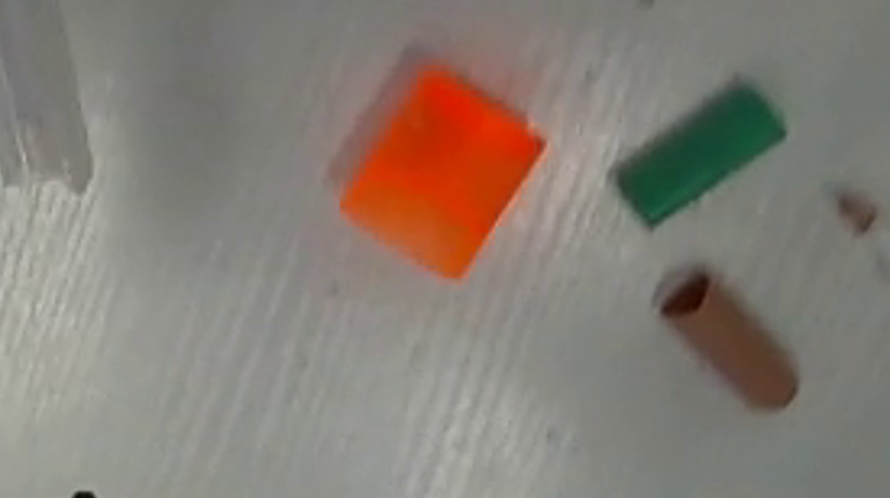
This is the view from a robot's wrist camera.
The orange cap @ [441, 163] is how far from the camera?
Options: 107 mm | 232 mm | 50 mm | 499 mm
232 mm

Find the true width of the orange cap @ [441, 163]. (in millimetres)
26 mm

